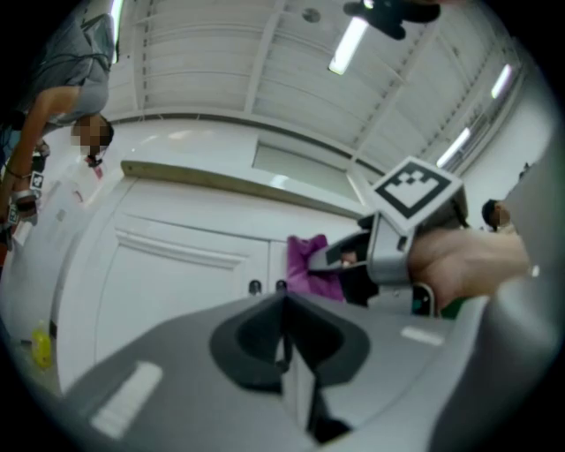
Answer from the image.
**What is the depth value of point (321, 112)? No need to be exact. Spell it out.**
sixty-seven inches

**What's the camera depth reading for the cloth? No need to be exact. Spell it out.**
seven inches

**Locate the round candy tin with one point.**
round candy tin not found

**How far does the camera sit from point (329, 261)? No need to be exact. Spell it out.**
six inches

